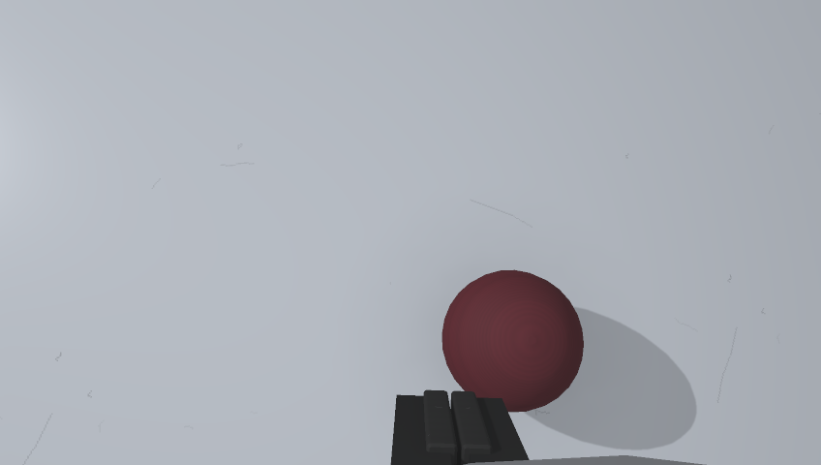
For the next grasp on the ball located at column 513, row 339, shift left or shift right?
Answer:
right
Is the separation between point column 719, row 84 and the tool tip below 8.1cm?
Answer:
No
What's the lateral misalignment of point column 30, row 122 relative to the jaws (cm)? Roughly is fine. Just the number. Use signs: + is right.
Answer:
-15
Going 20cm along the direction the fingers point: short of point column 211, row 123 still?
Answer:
No
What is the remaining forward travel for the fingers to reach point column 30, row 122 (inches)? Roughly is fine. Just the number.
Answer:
3
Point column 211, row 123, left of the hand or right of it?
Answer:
left
